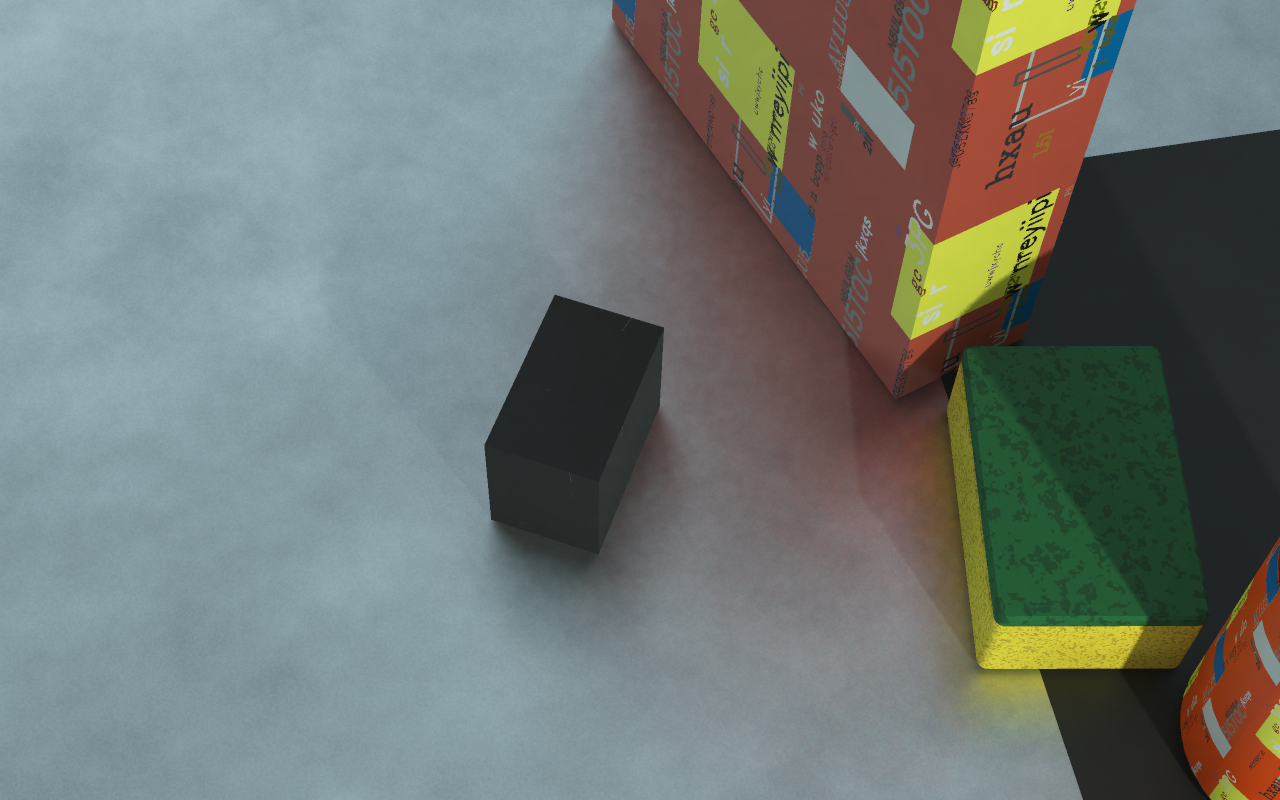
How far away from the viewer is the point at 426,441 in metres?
0.644

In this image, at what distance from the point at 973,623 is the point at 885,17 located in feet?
0.637

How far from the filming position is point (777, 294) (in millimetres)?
681

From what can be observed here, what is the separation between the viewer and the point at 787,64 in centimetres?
62.3

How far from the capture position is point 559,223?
696 millimetres

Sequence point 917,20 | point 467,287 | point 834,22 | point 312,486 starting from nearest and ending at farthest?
point 917,20
point 834,22
point 312,486
point 467,287

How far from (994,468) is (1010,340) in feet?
0.270

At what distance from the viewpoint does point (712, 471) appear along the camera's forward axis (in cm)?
64.0

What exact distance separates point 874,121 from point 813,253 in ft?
0.299

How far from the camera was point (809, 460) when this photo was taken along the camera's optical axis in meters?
0.643

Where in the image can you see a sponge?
(1073, 509)

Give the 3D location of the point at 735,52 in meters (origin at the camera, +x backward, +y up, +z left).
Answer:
(-0.657, 0.120, -0.033)

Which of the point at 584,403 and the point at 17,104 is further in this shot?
the point at 17,104

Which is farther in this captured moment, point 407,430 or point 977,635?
point 407,430

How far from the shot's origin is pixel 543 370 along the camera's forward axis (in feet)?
1.982

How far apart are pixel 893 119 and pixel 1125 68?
210 millimetres

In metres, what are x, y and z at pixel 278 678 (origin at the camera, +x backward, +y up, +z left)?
(-0.596, -0.087, 0.113)

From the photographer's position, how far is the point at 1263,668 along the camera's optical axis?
518 millimetres
